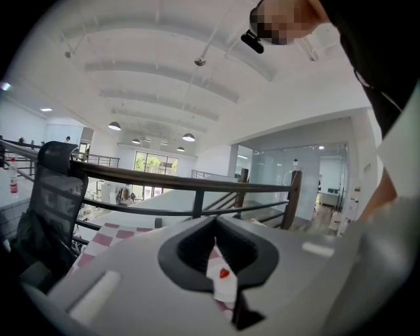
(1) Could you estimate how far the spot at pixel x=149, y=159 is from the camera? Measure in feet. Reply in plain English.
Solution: Looks like 17 feet.
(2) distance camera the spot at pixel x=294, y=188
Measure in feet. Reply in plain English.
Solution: Around 4 feet.
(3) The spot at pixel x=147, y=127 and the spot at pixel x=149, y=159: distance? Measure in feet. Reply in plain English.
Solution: Estimated: 6 feet.
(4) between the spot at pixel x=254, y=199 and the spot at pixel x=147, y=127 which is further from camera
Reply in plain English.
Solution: The spot at pixel x=147, y=127 is farther.
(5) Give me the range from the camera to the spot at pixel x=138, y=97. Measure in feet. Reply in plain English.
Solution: Depth: 9 feet.
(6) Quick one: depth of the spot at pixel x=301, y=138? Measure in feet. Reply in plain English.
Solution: It's 7 feet away.
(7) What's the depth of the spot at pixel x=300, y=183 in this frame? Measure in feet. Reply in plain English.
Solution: 4 feet from the camera.
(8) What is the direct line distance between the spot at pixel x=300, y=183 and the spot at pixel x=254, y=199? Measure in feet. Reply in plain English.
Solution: Straight line: 10 feet.
